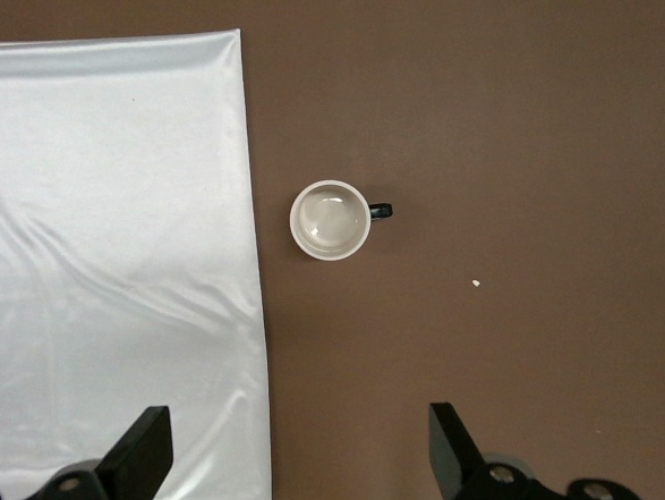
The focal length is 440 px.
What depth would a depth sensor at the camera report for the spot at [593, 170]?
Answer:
58.6 centimeters
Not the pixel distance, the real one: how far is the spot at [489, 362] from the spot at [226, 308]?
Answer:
38.0 centimeters
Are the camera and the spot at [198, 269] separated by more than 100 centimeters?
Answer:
no
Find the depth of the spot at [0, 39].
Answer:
56.0 centimeters
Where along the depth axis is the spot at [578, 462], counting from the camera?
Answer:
64.4 centimeters
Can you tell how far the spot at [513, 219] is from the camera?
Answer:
59.5 centimeters
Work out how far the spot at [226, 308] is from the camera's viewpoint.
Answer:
61.0 centimeters
